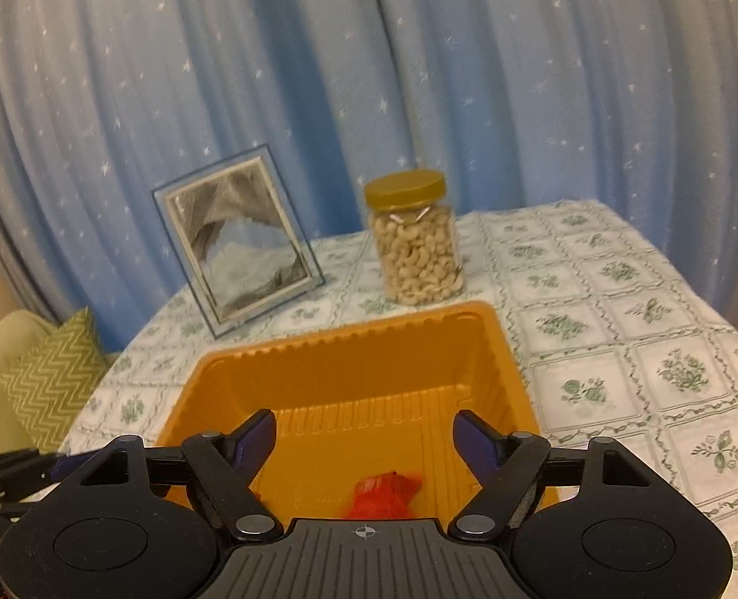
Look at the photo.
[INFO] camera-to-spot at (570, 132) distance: 55.1 centimeters
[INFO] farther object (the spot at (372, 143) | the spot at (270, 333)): the spot at (372, 143)
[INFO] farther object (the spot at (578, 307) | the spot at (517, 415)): the spot at (578, 307)
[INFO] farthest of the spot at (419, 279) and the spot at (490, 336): the spot at (419, 279)
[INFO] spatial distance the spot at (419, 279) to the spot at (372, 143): 32.3 centimeters
